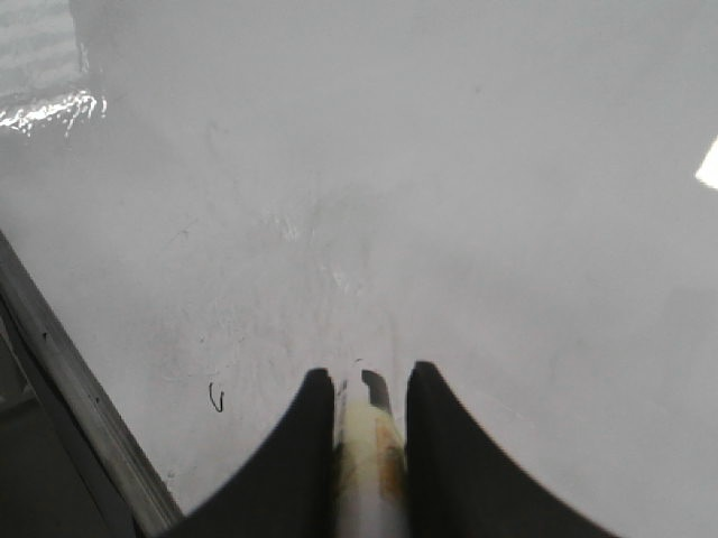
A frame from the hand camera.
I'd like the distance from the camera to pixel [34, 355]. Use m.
~0.348 m.
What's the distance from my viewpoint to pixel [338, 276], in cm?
~26.8 cm.
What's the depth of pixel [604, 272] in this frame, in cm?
~21.9 cm.
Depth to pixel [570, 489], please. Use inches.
~8.0 in.
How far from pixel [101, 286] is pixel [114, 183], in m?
~0.068 m.
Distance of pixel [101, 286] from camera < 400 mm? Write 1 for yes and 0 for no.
1
